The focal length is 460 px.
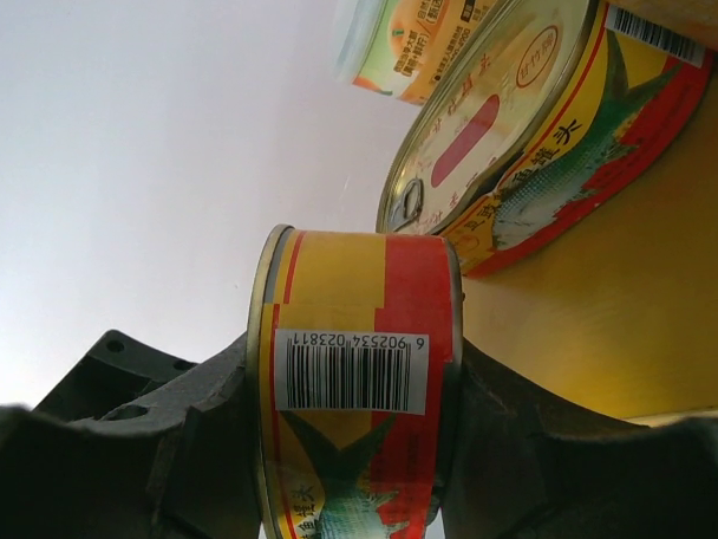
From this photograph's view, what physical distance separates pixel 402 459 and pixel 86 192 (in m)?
0.61

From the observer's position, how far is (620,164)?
0.13 meters

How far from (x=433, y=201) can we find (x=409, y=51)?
6.3 centimetres

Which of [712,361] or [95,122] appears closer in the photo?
[712,361]

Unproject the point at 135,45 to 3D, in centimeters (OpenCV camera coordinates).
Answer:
(-26.8, -26.8, 54.7)

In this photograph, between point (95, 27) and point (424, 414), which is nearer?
point (424, 414)

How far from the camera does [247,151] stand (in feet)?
1.99

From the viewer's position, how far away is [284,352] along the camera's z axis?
0.304 feet

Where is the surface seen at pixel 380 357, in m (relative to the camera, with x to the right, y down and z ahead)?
(0.004, 0.017, 0.091)

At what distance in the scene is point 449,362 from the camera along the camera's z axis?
9.3 cm

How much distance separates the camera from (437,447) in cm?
9.5

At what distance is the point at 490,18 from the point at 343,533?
0.552ft

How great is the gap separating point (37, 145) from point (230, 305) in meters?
0.30

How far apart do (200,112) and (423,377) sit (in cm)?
57.9

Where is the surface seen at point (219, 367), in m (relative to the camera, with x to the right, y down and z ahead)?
(-0.030, 0.021, 0.098)

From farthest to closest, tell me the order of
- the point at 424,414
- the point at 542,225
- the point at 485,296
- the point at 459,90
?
the point at 485,296 > the point at 459,90 > the point at 542,225 > the point at 424,414

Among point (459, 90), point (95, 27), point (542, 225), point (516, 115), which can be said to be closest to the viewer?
point (516, 115)

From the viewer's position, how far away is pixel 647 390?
125 millimetres

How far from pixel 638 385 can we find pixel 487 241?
71 millimetres

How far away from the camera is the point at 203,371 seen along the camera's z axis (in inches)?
3.77

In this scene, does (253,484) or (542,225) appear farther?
(542,225)

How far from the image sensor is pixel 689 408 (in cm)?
11.3

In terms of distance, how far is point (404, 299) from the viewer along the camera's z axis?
3.76 inches
